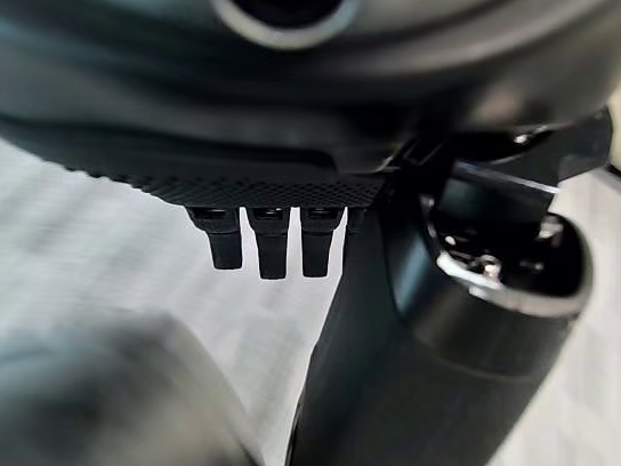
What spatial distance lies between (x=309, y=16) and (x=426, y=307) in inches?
1.83

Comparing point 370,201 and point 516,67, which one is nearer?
point 516,67

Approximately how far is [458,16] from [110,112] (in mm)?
55

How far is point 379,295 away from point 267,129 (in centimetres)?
3.6

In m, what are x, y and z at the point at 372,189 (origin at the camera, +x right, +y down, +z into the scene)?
(0.014, -0.010, 0.076)

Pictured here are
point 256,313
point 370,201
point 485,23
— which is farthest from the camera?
point 256,313

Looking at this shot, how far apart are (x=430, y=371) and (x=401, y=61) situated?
50 millimetres

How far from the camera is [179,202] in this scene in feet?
0.296

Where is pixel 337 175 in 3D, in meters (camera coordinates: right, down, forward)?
(0.006, -0.012, 0.072)

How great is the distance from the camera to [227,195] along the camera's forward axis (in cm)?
8.5

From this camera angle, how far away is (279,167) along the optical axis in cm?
7.0

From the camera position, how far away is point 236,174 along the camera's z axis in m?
0.073

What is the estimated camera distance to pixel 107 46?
1.94 inches

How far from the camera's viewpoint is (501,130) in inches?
2.39

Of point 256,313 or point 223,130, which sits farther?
point 256,313

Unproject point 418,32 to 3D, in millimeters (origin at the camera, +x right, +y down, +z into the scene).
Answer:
(15, -28, 50)

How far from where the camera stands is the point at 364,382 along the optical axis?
66mm

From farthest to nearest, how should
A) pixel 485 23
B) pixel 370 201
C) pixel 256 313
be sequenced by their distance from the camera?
pixel 256 313 > pixel 370 201 > pixel 485 23

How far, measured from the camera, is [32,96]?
54mm

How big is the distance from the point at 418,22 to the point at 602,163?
0.044 m

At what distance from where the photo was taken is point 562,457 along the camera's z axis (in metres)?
0.713

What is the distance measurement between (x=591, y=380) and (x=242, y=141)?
3.431 feet

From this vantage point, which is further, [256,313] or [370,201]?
[256,313]
